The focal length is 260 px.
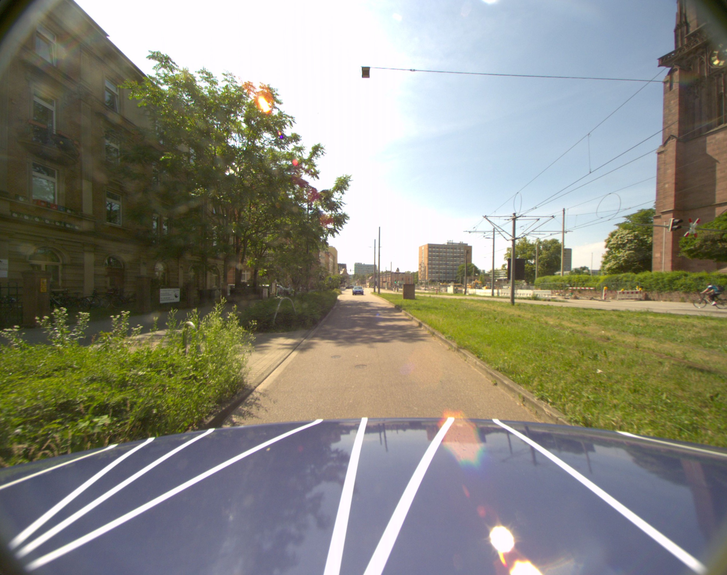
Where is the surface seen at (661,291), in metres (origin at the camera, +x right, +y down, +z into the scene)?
(29.27, 0.09, 25.19)

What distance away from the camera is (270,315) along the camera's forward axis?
364 inches

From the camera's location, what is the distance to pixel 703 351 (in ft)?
22.5

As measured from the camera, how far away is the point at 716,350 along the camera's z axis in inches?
267

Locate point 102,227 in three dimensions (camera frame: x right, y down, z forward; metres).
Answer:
(-16.00, -3.82, 15.59)

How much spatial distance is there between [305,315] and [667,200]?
5078 cm

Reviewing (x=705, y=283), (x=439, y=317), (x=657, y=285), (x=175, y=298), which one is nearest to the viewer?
(x=439, y=317)

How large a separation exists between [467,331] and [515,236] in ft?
50.8

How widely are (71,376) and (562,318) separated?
1708cm

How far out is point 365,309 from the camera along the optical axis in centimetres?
1748

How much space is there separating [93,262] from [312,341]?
1619cm

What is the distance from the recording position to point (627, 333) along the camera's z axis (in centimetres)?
892

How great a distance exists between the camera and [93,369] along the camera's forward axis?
130 inches

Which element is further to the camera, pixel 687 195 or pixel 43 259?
pixel 687 195

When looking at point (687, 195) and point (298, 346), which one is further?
point (687, 195)

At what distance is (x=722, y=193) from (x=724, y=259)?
19.2 metres

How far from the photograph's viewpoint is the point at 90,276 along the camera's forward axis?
14.7 metres

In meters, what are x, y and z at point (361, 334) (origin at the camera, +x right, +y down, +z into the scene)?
(-0.13, 1.54, 8.98)

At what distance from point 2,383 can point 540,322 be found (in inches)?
586

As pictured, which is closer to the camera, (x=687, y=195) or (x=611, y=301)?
(x=611, y=301)

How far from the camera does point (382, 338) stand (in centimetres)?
837

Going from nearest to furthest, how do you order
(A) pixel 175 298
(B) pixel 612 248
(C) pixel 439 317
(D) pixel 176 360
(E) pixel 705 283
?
1. (D) pixel 176 360
2. (C) pixel 439 317
3. (A) pixel 175 298
4. (E) pixel 705 283
5. (B) pixel 612 248

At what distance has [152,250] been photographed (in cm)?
1663
